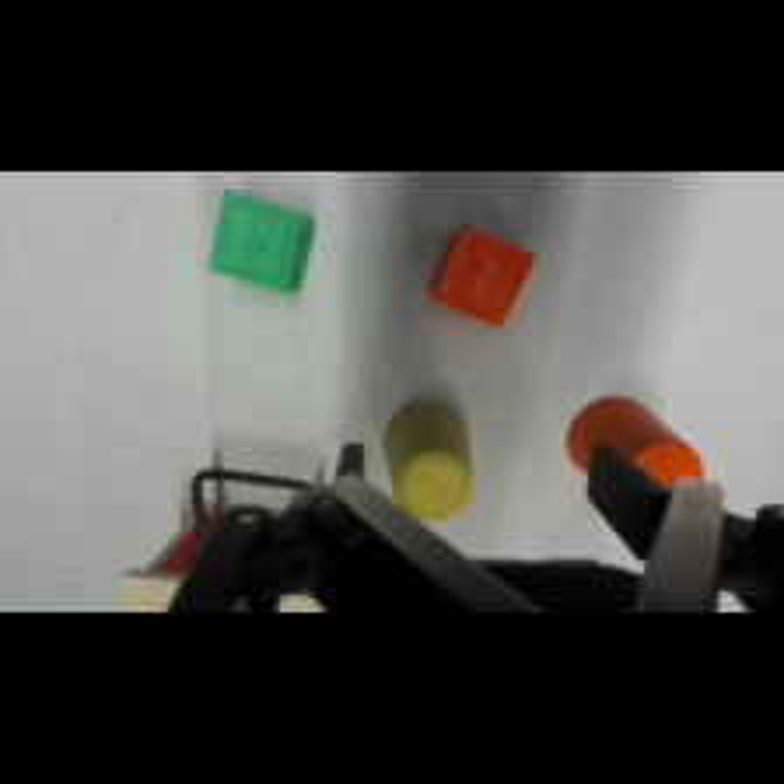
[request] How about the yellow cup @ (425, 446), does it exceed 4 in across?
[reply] No.
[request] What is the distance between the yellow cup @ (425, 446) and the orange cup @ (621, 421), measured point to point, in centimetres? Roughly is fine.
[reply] 16 cm.
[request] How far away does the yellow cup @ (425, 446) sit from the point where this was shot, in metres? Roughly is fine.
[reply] 0.31 m.
